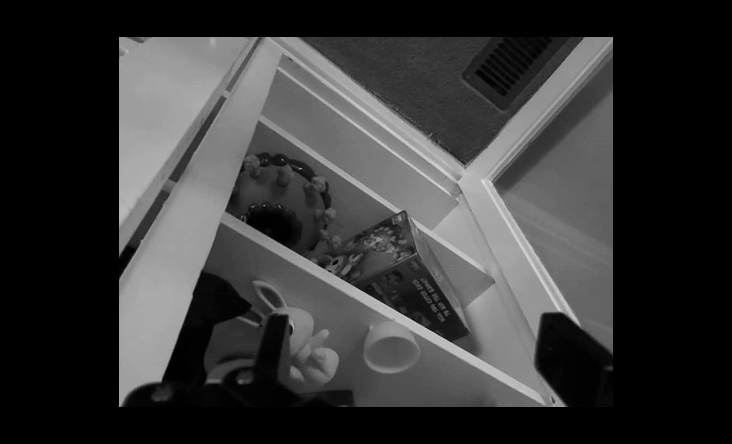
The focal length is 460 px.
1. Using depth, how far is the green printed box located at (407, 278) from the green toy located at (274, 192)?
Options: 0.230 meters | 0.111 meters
0.230 meters
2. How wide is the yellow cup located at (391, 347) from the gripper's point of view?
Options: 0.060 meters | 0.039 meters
0.060 meters
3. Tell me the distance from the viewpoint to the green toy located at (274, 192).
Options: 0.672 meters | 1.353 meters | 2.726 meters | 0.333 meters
0.672 meters
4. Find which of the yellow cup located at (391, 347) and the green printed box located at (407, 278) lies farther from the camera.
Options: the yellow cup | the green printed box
the green printed box
